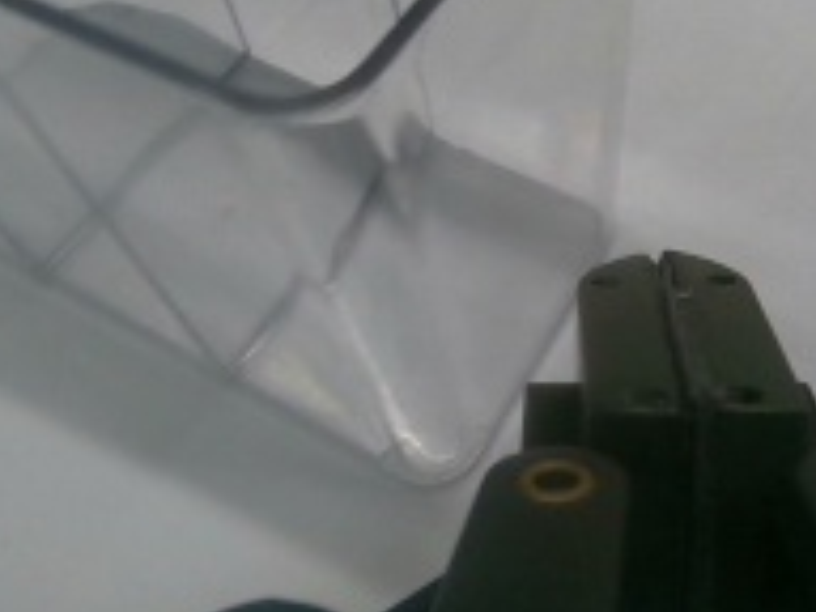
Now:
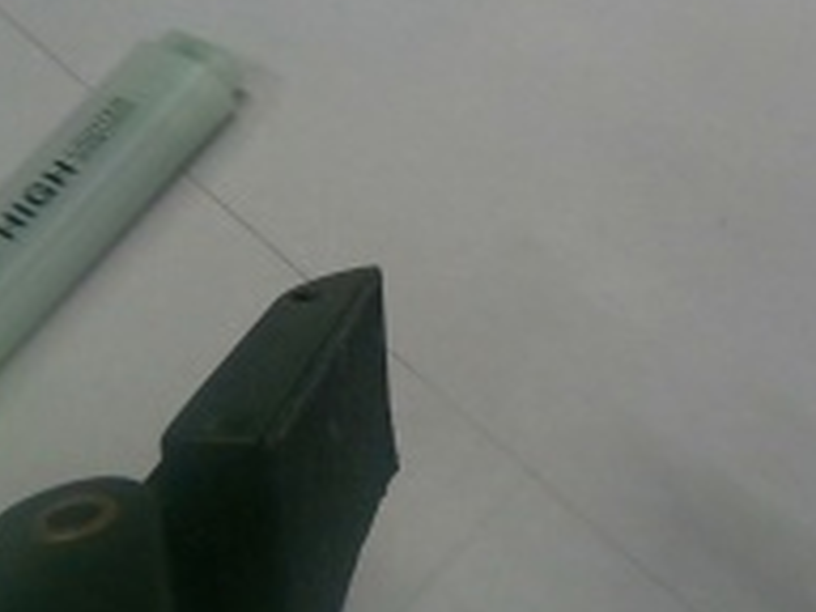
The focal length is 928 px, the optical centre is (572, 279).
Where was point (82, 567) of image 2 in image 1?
on the gripper
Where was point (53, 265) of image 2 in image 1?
out of view
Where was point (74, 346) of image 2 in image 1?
out of view
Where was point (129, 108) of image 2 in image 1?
out of view
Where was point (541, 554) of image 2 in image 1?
out of view
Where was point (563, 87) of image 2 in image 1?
out of view
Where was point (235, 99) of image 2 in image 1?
out of view
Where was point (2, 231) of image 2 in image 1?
out of view
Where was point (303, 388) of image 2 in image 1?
on the gripper
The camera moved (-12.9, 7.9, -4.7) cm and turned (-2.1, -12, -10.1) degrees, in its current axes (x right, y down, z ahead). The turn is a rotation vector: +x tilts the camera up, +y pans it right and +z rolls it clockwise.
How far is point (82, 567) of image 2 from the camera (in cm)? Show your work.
Same point in image 1: it moves with the camera, so can't triangulate
Depth ≈ 6.1 cm
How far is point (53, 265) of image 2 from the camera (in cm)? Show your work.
Same point in image 1: out of view, so can't triangulate
Depth ≈ 17.7 cm
